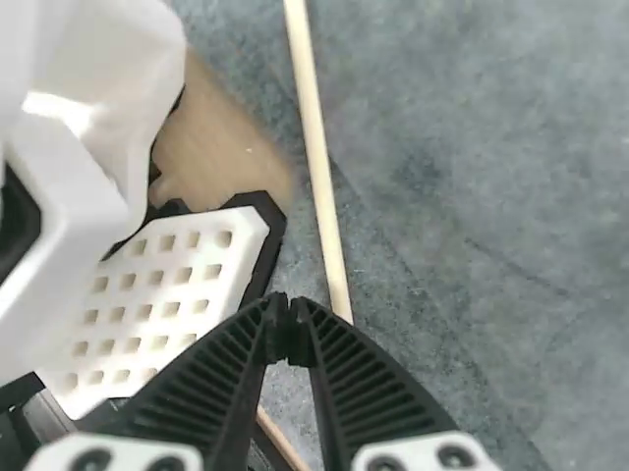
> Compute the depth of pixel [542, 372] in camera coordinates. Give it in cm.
12.5cm
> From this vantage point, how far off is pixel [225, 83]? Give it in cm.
13.3cm
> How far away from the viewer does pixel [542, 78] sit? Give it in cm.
11.6cm
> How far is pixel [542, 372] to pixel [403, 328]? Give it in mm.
40mm
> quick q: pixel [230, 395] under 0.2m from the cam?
Yes
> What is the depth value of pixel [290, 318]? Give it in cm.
12.5cm
